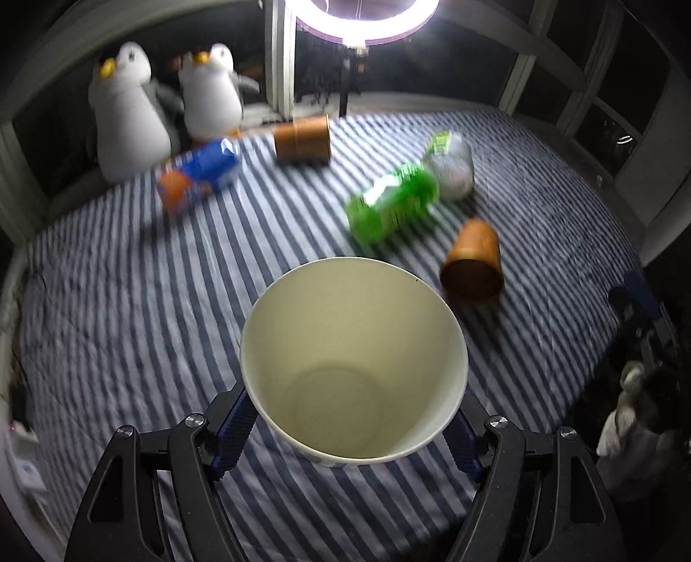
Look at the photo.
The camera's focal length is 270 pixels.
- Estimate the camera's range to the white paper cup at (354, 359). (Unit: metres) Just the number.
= 0.14
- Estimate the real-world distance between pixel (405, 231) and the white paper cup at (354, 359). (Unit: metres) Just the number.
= 0.24
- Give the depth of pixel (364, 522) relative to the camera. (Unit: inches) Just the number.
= 7
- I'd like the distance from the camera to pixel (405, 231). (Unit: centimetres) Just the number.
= 34
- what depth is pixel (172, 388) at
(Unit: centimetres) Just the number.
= 21
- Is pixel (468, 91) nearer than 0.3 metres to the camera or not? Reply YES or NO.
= NO
